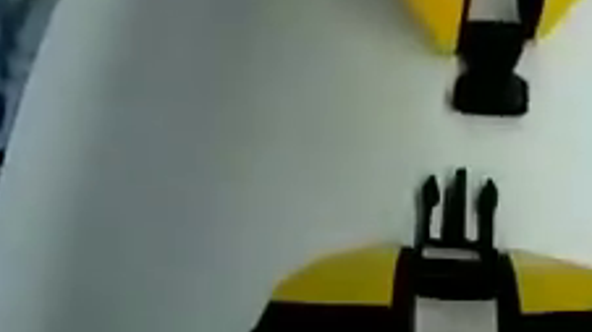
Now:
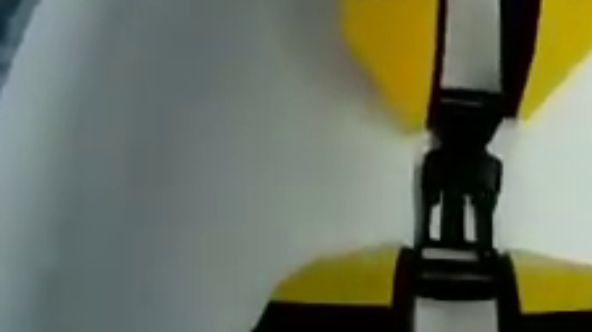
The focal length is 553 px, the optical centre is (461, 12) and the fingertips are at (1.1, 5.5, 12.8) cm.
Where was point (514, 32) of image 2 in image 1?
out of view
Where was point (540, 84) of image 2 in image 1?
[558, 0]
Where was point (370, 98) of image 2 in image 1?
[406, 20]
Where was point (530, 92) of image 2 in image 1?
[549, 8]
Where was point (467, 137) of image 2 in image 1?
[494, 59]
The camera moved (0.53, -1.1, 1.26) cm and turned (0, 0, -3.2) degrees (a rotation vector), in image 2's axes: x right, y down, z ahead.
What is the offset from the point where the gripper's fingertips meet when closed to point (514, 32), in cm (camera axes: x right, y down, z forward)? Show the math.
Same point in image 1: out of view, so can't triangulate
Depth: about 13.3 cm
Right of the camera = (x - centre x) * depth / focal length = (514 - 461) * 13.3 / 553 = 1.3 cm
Down from the camera = (y - centre y) * depth / focal length = (32 - 12) * 13.3 / 553 = 0.5 cm
Offset = (right, down, depth) - fingertips = (1.3, 0.5, 13.3) - (1.1, 5.5, 12.8) = (0.2, -5.0, 0.5) cm
Would closing now pinch that exact spot? no
